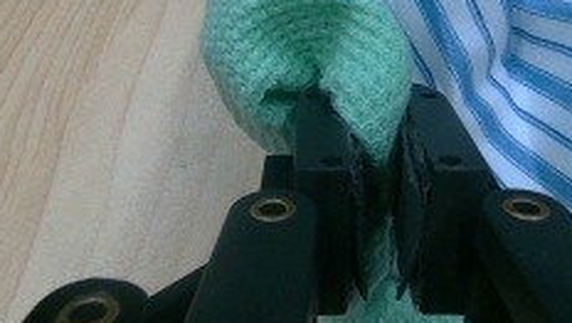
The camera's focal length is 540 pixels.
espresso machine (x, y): Not in the image
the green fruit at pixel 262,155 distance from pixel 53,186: Not found
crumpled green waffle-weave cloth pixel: 299,1
